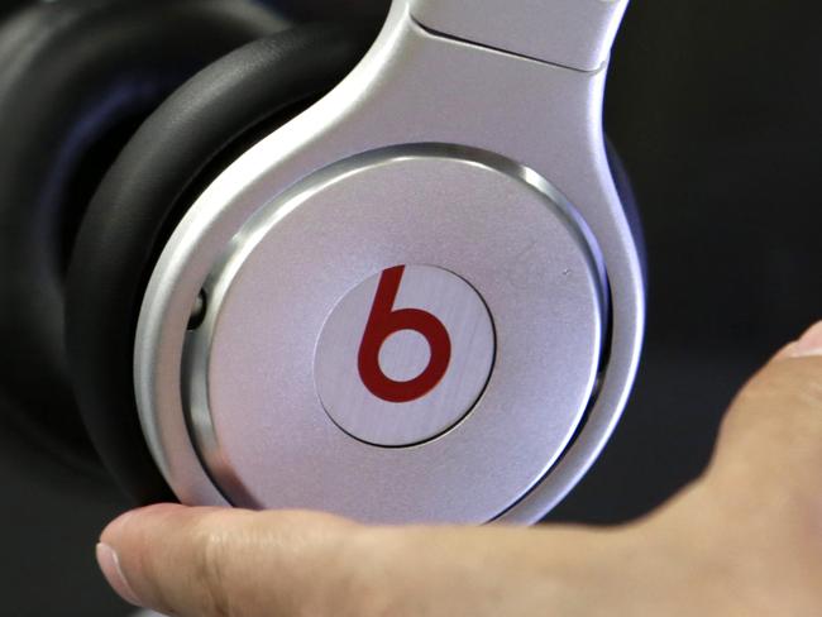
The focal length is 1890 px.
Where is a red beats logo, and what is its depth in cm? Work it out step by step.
Location: (391, 326)
Endpoints: (390, 268), (409, 401)
Size in the image = √((409 − 390)² + (401 − 268)²) = 134 px
Actual size ≈ 2.1 cm
Distance = focal length × actual size ÷ size in the image = 1890 × 2.1 ÷ 134 = 29.6 cm
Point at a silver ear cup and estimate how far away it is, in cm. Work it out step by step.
Location: (330, 314)
Endpoints: (194, 439), (596, 249)
Size in the image = √((596 − 194)² + (439 − 249)²) = 445 px
Actual size ≈ 6.8 cm
Distance = focal length × actual size ÷ size in the image = 1890 × 6.8 ÷ 445 = 28.9 cm
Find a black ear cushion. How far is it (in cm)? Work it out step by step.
Location: (158, 211)
Endpoints: (79, 401), (280, 33)
Size in the image = √((280 − 79)² + (401 − 33)²) = 419 px
Actual size ≈ 6.4 cm
Distance = focal length × actual size ÷ size in the image = 1890 × 6.4 ÷ 419 = 28.9 cm
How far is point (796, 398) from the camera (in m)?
0.233
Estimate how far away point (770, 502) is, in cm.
21.0
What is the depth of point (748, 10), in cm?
36.5
